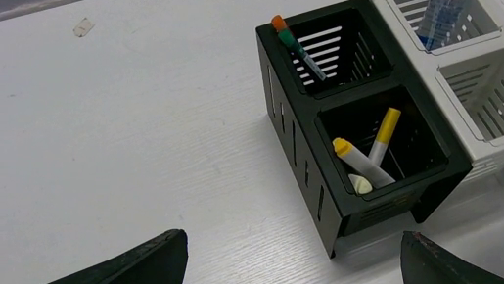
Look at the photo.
Prompt: Which of the pen located at [286, 35] and the black organiser located at [346, 36] has the smaller distance to the fingertips?
Response: the pen

Prompt: In order to align with the white organiser located at [485, 79], should the arm translate left or right?
Response: right

Prompt: how far forward along the gripper's axis is the white organiser located at [485, 79] relative to the finger tips
Response: 23.3 centimetres

